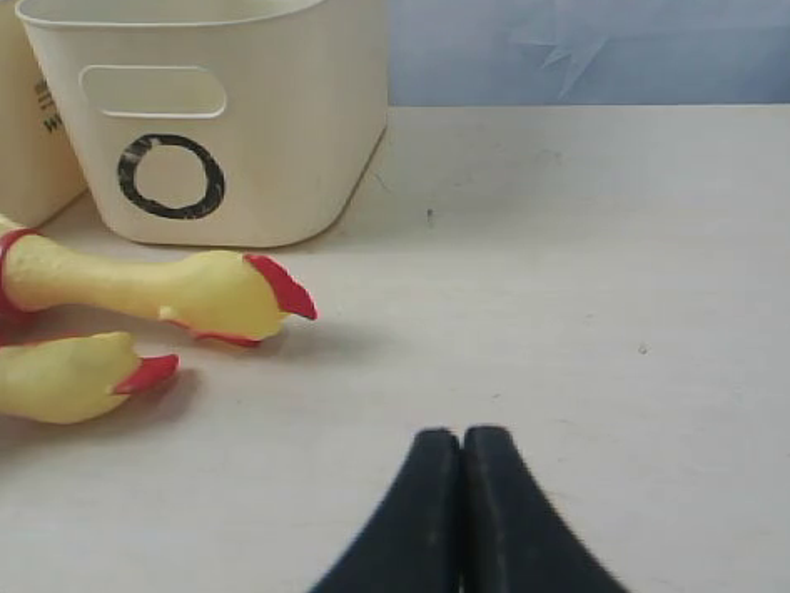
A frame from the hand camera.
the rubber chicken @ (2, 269) z distance from camera	41 cm
gripper lateral delta to the rubber chicken @ (2, 269)	23 cm to the left
